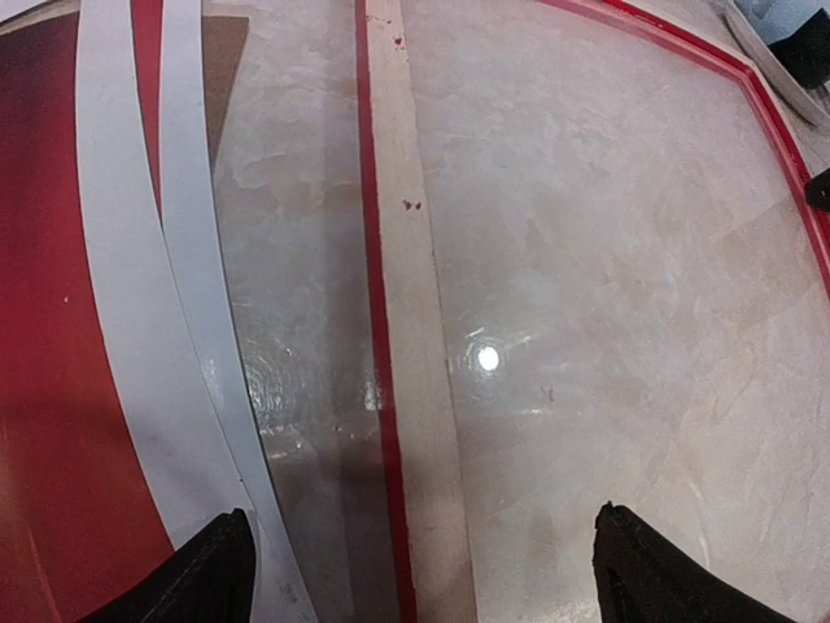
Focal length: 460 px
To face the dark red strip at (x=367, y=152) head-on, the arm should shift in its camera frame up.
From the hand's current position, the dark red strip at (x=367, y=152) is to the left.
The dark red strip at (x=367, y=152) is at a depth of 13.8 cm.
